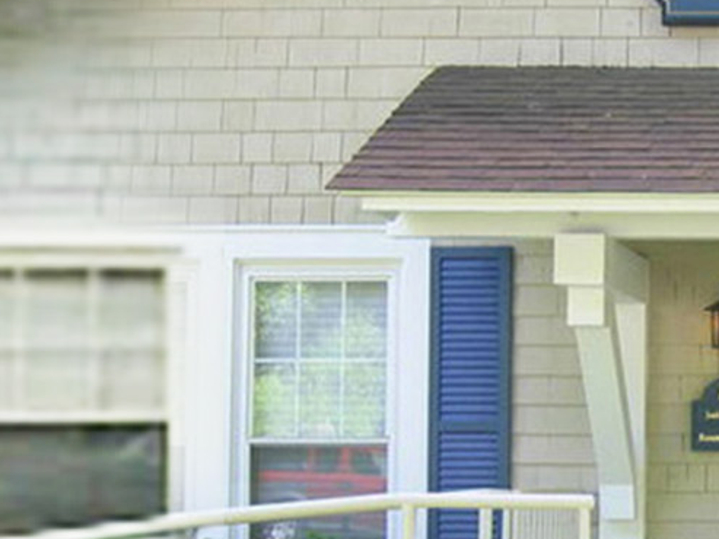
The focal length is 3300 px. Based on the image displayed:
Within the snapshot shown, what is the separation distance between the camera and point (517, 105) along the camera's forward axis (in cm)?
964

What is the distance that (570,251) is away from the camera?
30.0 feet

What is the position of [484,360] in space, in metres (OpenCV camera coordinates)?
(0.38, 0.28, 9.96)

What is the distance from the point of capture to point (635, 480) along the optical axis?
977 cm

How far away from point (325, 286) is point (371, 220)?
258 mm

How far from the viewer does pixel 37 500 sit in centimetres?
689

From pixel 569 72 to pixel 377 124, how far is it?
60 centimetres

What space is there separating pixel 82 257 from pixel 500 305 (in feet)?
10.4

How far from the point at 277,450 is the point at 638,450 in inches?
43.8

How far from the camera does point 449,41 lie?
9981mm

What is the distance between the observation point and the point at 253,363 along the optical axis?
33.0ft

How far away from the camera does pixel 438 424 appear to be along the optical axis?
9971 millimetres

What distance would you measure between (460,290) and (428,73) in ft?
2.17

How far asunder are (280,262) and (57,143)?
9.34 feet

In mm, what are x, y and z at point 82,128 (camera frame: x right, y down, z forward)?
(-619, -315, 7415)

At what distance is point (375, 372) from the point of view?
10.1 metres

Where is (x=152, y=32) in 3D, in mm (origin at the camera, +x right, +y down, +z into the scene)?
(-615, -705, 9862)

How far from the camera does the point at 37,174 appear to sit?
284 inches
